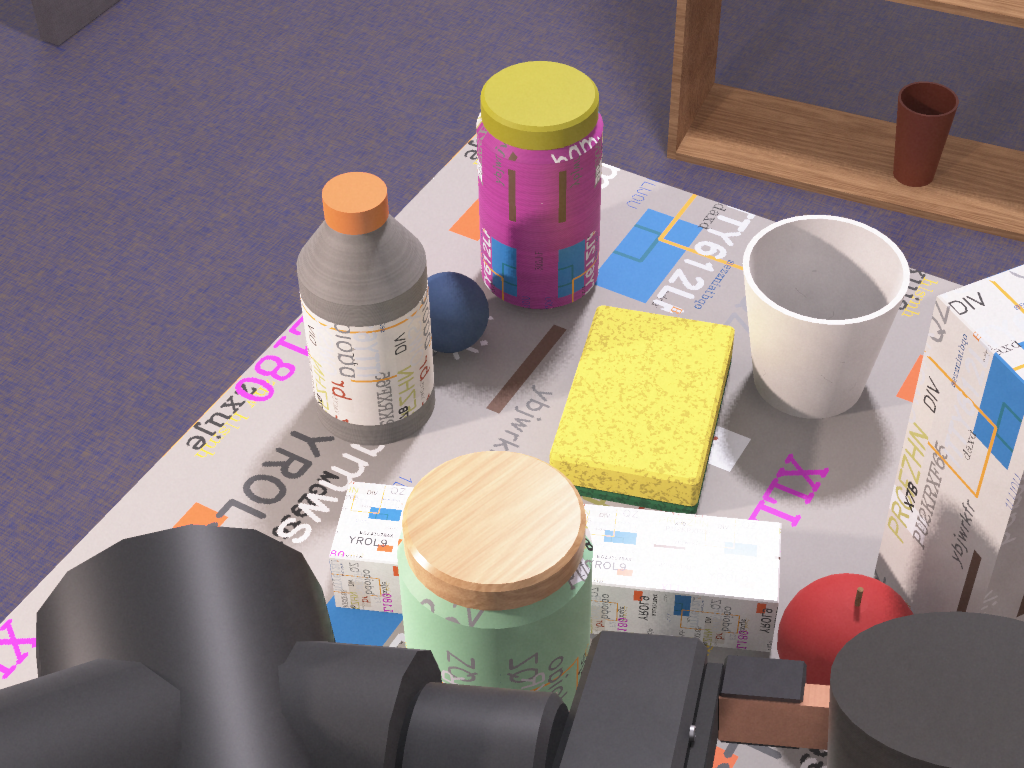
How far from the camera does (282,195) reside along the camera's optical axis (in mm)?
2079

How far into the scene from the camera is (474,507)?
0.631 meters

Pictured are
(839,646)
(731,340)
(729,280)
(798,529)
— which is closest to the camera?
(839,646)

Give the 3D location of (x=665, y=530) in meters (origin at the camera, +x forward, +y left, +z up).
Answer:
(0.761, -0.069, -0.066)

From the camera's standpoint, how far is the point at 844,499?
822mm

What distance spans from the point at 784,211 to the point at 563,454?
1.295m

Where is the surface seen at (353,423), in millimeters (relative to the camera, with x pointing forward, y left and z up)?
(841, 79, -20)

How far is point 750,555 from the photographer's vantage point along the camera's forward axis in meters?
0.750

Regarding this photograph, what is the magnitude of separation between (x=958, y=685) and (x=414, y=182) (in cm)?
167.6

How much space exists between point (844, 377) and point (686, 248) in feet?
0.512

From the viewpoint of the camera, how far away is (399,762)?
498mm

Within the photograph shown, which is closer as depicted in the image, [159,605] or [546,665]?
[159,605]

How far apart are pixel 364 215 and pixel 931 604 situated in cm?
30.8

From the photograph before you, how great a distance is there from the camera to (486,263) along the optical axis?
0.913m

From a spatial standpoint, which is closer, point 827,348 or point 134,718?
point 134,718

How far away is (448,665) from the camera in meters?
0.640

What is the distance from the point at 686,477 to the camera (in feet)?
2.621

